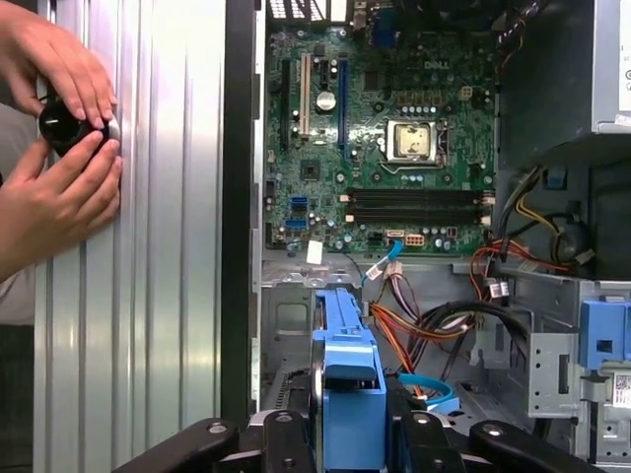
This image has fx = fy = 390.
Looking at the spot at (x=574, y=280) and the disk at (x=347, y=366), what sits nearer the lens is the disk at (x=347, y=366).
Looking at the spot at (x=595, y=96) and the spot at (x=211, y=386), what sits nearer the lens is the spot at (x=595, y=96).
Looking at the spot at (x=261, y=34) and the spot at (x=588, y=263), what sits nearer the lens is the spot at (x=261, y=34).
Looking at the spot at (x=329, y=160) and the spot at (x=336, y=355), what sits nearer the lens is the spot at (x=336, y=355).
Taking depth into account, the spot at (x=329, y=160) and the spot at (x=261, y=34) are 17 cm apart.
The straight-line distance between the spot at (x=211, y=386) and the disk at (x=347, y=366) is 36 cm.
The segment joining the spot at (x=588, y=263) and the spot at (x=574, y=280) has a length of 16 cm.
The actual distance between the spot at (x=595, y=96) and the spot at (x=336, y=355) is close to 27 cm.
